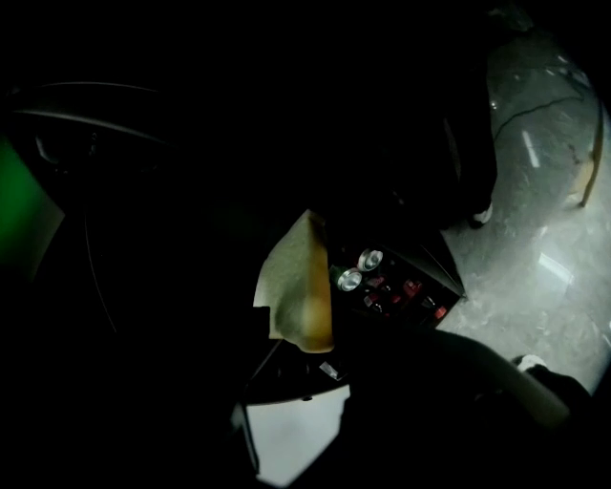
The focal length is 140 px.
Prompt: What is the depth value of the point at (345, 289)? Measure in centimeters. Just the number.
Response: 30.9

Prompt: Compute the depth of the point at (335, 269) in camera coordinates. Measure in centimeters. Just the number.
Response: 31.8

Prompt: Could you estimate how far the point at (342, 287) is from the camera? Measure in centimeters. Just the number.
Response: 30.4

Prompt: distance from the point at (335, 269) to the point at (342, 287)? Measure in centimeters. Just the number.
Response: 4.1

